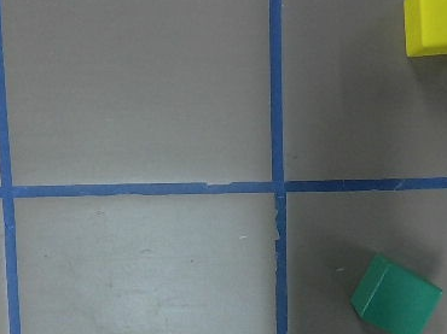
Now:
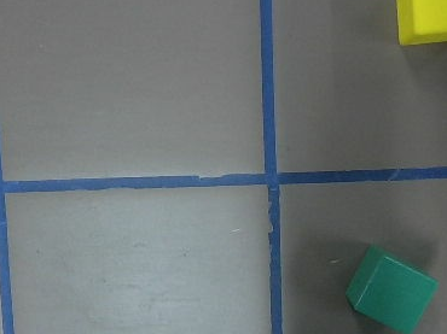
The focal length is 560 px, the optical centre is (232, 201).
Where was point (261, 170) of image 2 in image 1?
[268, 178]
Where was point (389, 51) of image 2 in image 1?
[396, 62]
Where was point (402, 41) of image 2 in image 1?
[410, 53]
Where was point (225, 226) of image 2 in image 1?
[232, 233]
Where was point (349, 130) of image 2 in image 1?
[356, 140]
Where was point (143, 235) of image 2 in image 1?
[150, 241]
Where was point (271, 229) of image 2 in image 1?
[277, 237]
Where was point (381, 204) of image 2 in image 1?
[386, 213]
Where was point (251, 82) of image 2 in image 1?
[260, 91]
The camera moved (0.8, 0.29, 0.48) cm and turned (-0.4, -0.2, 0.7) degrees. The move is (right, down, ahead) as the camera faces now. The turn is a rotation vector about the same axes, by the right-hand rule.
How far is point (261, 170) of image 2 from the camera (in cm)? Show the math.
Same point in image 1: (268, 178)
Lens distortion: small
Corrected for the turn = (268, 178) rotated by (0.4, 0.2, -0.7) degrees = (270, 174)
Disparity in x = 270 − 261 = 9 px, too small to triangulate
Estimated depth ≈ 47.8 cm
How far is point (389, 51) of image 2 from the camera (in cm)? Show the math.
Same point in image 1: (396, 62)
Lens distortion: small
Corrected for the turn = (396, 62) rotated by (0.4, 0.2, -0.7) degrees = (397, 56)
Disparity in x = 397 − 389 = 8 px, too small to triangulate
Estimated depth ≈ 46.4 cm
